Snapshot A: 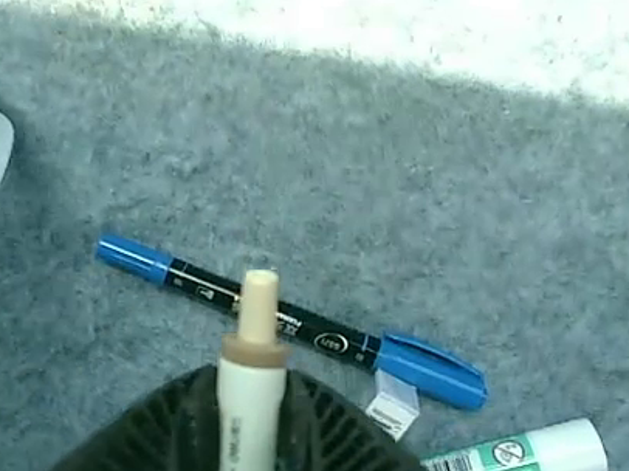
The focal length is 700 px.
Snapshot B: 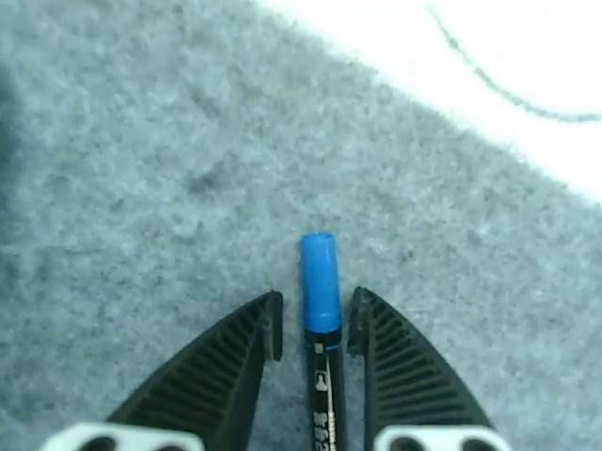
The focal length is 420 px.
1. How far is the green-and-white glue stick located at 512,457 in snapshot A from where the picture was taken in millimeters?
232 mm
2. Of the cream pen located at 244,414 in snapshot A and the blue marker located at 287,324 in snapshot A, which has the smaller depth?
the cream pen
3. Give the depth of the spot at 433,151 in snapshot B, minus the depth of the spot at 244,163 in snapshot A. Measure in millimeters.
-123 mm
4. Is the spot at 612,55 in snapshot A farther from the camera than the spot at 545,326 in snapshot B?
yes
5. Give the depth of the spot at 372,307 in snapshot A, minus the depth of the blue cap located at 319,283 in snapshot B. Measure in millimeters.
128 mm
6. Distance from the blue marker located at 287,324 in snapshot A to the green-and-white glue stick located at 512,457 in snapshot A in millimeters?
86 mm
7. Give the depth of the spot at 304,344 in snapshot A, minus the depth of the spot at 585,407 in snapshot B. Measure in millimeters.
114 mm
